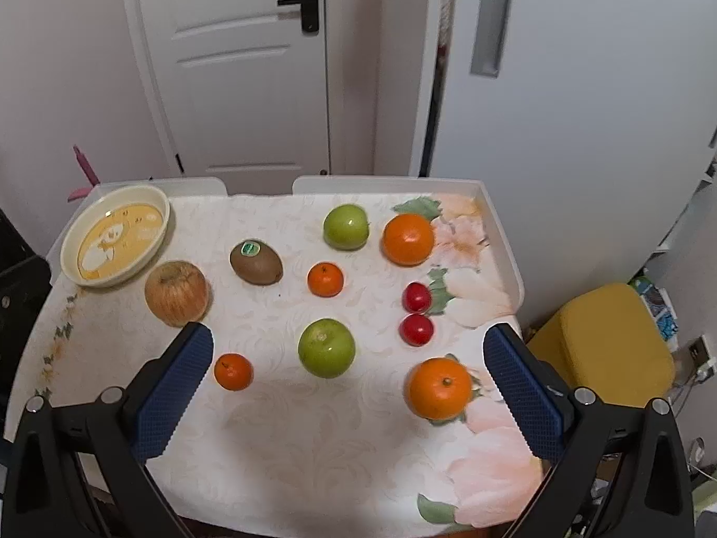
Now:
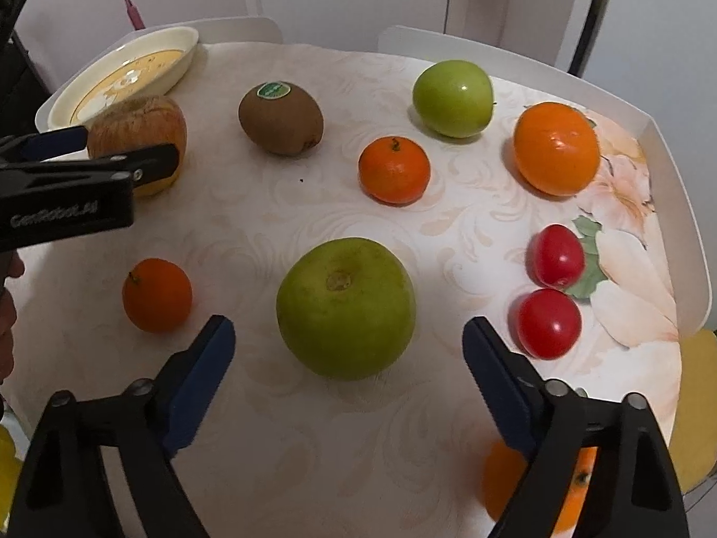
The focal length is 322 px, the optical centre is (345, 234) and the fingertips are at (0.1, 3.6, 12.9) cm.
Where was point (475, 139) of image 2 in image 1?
[363, 245]
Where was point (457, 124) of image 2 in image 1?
[351, 242]
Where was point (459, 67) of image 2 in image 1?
[346, 210]
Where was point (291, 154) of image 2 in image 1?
[270, 282]
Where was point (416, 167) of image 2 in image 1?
[336, 277]
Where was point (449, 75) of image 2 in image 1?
[341, 217]
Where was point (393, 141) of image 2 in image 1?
[322, 266]
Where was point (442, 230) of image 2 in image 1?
[356, 302]
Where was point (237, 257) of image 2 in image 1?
[263, 342]
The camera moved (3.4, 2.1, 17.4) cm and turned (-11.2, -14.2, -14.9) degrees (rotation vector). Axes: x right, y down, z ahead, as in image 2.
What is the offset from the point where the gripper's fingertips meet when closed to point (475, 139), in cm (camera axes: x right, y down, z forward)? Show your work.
Same point in image 1: (363, 245)
Lens distortion: too large to triangulate
Depth ≈ 20.4 cm
Right of the camera ≈ 9.0 cm
Down from the camera ≈ -6.6 cm
Offset = (right, down, depth) − fingertips = (9.0, -6.6, 20.4) − (0.1, 3.6, 12.9) = (8.9, -10.2, 7.5) cm
Between the fingers? no
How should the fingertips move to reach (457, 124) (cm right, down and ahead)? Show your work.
Same point in image 1: (351, 242)
Lens distortion: too large to triangulate
Depth ≈ 18.2 cm
Right of the camera ≈ 6.9 cm
Down from the camera ≈ -6.8 cm
Offset = (right, down, depth) − fingertips = (6.9, -6.8, 18.2) − (0.1, 3.6, 12.9) = (6.8, -10.4, 5.3) cm
Between the fingers? no
